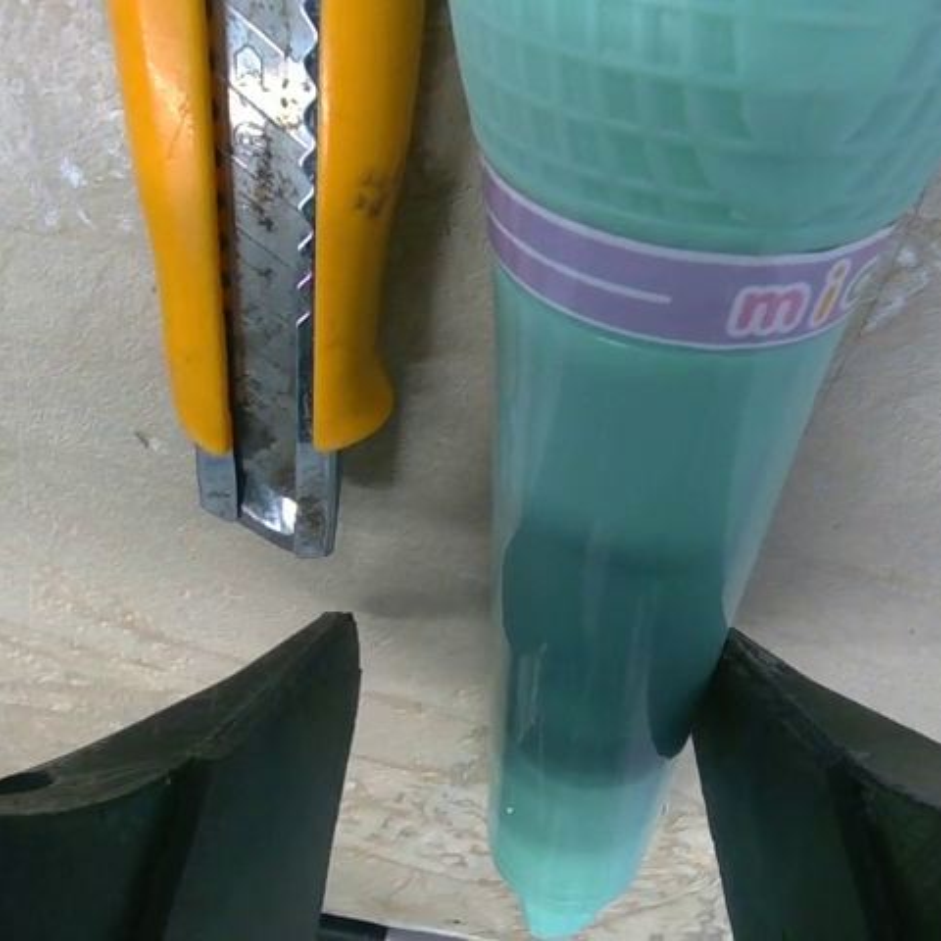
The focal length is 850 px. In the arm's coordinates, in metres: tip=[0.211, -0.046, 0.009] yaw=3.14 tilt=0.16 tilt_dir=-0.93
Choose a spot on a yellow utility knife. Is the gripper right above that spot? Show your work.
Yellow utility knife: at (269, 83)
Spot straight below the gripper: (520, 632)
Offset right in the picture: about -0.023 m
Offset up in the picture: about 0.092 m
Picture right, in the arm's axes = (cos(yaw), sin(yaw)) = (cos(3.14), sin(3.14)) = (-1.000, 0.002)
Picture up, in the arm's axes = (-sin(yaw), cos(yaw)) = (-0.002, -1.000)
Move = offset right * picture right + offset up * picture up = -0.023 * (-1.000, 0.002) + 0.092 * (-0.002, -1.000) = (0.023, -0.092) m
Goal = tip + move = (0.211, -0.046) + (0.023, -0.092) = (0.234, -0.138) m
Length of the move = sqrt(0.023^2 + (-0.092)^2) = 0.095 m
Lined up (within 0.02 m)? 0.095 >= 0.02, so no
